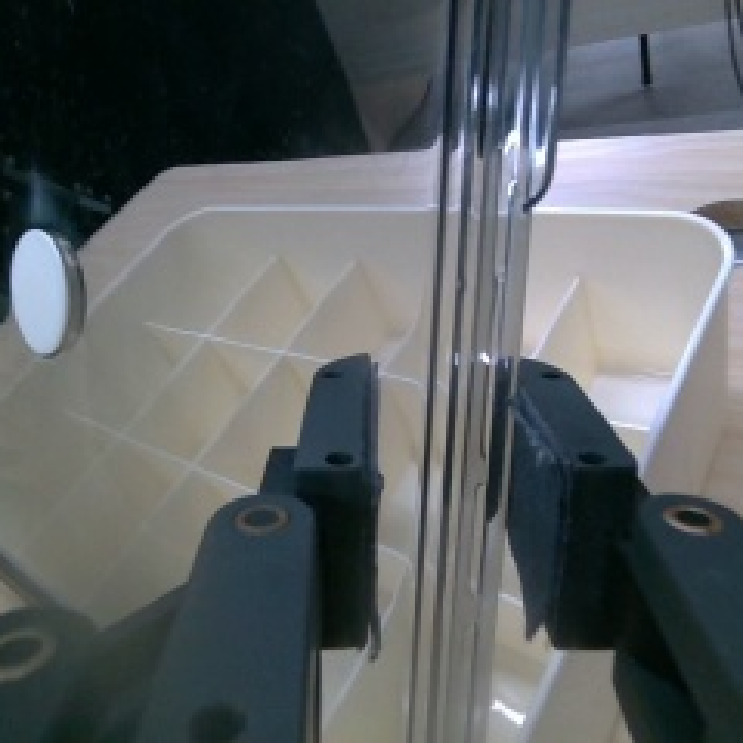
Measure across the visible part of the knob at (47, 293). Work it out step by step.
Physical span ≈ 4.2 cm
Opposite edges: (47, 230), (47, 357)
Span in pixels = 357 - 230 = 127 px
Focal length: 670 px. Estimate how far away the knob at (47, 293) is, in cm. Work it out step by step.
Depth = focal length * physical span / span in pixels = 670 * 4.2 / 127 = 22.2 cm
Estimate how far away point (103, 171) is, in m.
0.197
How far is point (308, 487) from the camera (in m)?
0.074
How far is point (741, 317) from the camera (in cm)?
27.3
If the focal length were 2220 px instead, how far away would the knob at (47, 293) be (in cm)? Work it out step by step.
Depth = focal length * physical span / span in pixels = 2220 * 4.2 / 127 = 73.4 cm
